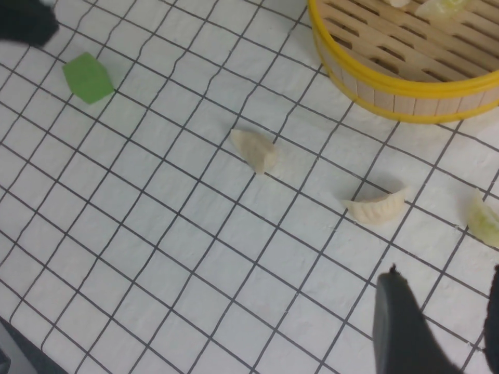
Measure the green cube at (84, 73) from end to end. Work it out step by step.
True span ≈ 5.1 cm
Opposite edges: (75, 58), (99, 99)
Span in the image = sqrt((99 - 75)^2 + (99 - 58)^2) = 48 px
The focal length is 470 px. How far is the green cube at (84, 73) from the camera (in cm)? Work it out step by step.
Distance from the camera = focal length * true span / span in the image = 470 * 5.1 / 48 = 49.9 cm
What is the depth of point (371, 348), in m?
0.40
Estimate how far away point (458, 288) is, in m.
0.40
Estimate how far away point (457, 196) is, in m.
0.42
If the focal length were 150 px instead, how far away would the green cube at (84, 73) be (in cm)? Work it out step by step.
Distance from the camera = focal length * true span / span in the image = 150 * 5.1 / 48 = 15.9 cm
